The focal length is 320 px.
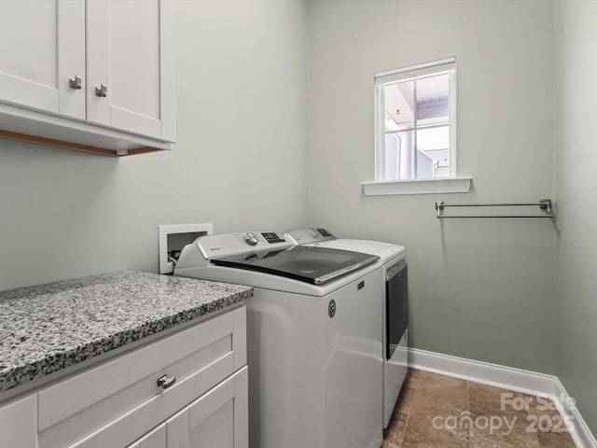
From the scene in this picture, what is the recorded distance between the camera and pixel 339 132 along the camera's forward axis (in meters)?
2.57

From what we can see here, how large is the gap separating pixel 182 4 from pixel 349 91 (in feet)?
4.50

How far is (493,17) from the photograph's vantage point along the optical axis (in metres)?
2.06

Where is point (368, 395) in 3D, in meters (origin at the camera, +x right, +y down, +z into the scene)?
(0.30, 0.74, 1.40)

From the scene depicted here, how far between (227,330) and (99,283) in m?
0.49

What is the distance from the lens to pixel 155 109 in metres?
1.08

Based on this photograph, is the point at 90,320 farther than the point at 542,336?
No

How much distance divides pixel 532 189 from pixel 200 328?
2097 mm

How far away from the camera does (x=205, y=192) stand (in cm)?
166

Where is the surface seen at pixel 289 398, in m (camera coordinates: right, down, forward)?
(-0.03, 0.59, 1.10)

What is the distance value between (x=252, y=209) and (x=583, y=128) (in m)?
1.71

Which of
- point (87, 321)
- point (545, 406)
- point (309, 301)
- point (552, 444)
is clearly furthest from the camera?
point (545, 406)

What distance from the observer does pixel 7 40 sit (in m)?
0.72

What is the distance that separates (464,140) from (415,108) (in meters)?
0.44

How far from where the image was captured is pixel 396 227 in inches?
93.1

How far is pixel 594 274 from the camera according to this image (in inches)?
54.4

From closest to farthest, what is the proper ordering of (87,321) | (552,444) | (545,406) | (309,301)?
(87,321)
(309,301)
(552,444)
(545,406)

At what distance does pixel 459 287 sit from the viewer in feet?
7.22

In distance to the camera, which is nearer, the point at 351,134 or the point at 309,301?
the point at 309,301

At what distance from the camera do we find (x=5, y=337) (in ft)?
2.01

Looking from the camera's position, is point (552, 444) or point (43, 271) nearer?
point (43, 271)

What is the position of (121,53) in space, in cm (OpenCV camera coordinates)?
(-52, -50, 96)

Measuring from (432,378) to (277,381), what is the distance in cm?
155
